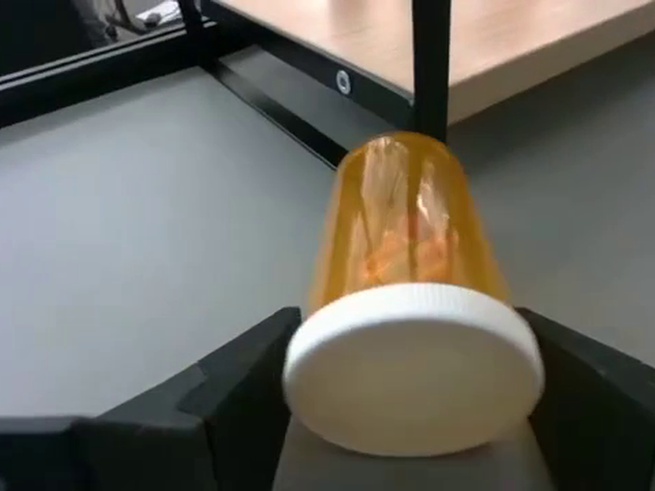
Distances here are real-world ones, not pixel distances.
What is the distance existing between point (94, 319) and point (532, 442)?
120 mm

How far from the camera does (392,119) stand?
0.122 metres

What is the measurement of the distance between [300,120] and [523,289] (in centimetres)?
12.8

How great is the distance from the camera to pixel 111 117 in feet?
0.756

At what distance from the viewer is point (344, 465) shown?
0.093 metres

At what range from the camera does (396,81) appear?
4.73 inches

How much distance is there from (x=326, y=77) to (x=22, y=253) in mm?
119

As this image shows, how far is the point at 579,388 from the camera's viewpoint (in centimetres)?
7.1

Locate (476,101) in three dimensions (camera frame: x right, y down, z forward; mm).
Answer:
(44, -42, 126)

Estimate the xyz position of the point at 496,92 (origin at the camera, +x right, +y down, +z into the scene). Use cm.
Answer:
(5.0, -4.6, 12.8)

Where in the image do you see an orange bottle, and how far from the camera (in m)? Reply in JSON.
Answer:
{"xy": [395, 233], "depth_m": 0.088}

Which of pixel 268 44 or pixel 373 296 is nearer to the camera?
pixel 373 296

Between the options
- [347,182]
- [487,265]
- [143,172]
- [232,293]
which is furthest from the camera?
[143,172]

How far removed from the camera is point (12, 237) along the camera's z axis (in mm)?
166

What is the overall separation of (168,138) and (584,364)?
0.632 feet

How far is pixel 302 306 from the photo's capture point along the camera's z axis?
0.411ft

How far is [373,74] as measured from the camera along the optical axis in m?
0.126

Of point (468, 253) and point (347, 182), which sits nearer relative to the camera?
point (468, 253)
